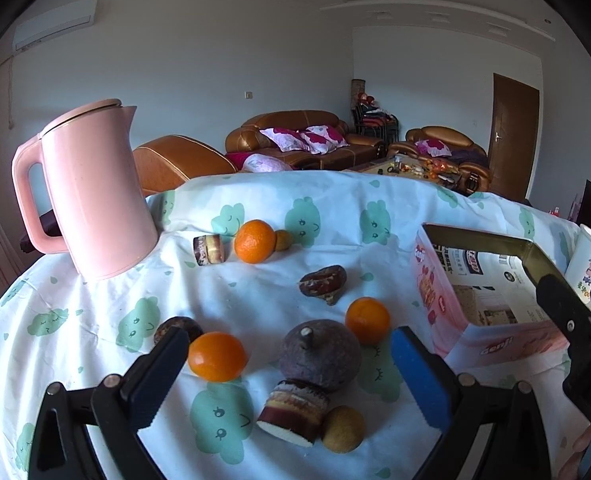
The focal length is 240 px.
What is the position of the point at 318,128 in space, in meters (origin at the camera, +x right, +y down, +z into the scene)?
(0.300, -1.413, 2.842)

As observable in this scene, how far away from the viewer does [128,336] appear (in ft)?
0.530

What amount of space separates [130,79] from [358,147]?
9.037 feet

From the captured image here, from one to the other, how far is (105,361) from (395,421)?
0.739ft

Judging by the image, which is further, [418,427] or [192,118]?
[192,118]

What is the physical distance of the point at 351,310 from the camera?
0.558ft

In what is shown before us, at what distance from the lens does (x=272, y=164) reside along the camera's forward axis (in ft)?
4.327

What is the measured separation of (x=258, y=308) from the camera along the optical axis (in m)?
0.202

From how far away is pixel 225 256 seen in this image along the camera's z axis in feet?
0.894

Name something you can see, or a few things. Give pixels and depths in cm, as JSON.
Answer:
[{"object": "orange", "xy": [216, 356], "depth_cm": 13.3}, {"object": "small tan fruit", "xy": [343, 429], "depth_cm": 9.6}, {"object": "cloth-covered tabletop", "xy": [97, 298], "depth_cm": 20.6}, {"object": "pink kettle", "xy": [93, 187], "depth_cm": 20.1}, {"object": "dark purple round fruit", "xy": [320, 353], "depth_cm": 11.9}]

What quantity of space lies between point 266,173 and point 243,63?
276.0cm

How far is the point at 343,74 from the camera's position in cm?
356.5

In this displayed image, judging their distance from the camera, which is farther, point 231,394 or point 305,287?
point 305,287

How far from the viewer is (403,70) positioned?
10.506ft

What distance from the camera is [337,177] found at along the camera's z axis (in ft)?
1.043

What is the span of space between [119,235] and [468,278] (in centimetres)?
41.9

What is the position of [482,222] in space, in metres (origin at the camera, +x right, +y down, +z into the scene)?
(0.259, -0.030, 0.264)

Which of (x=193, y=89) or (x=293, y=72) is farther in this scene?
(x=293, y=72)
